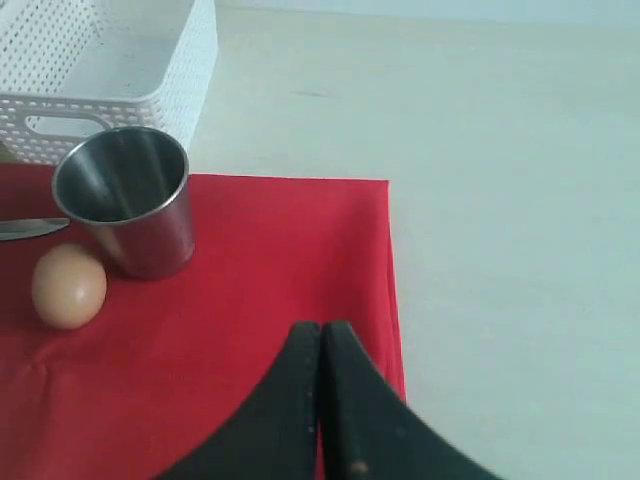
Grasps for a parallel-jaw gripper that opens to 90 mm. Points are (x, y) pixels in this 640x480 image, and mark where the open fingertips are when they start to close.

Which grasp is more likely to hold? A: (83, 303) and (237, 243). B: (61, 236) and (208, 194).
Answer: B

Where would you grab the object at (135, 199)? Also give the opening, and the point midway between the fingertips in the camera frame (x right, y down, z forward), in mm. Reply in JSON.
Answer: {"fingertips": [[59, 228], [201, 178]], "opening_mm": 90, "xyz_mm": [-117, -12, 315]}

